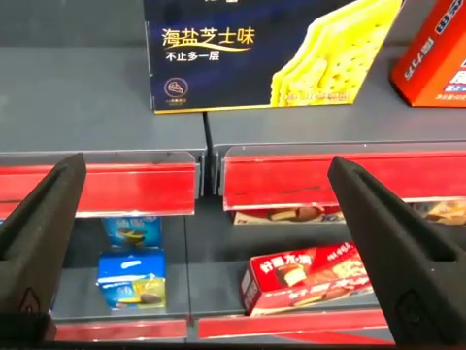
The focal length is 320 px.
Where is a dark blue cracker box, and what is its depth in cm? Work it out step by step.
Pixel: (131, 271)
Edges: (97, 280), (164, 278)
Size in pixels = √((164 − 97)² + (280 − 278)²) = 67 px
True size ≈ 9.5 cm
Depth = focal length × true size / size in pixels = 320 × 9.5 / 67 = 45.4 cm
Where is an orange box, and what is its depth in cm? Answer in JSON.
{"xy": [446, 72], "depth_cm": 22.6}
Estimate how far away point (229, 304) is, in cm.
54.9
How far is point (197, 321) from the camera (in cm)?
53.7
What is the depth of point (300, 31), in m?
0.20
